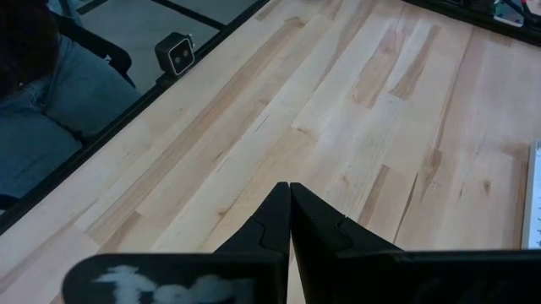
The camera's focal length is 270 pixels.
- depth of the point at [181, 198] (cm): 31.7
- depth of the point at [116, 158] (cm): 34.1
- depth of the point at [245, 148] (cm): 35.9
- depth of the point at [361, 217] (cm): 31.7
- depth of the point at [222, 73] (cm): 43.2
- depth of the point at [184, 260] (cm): 3.5
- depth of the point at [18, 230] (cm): 28.8
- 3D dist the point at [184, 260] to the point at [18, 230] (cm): 36.5
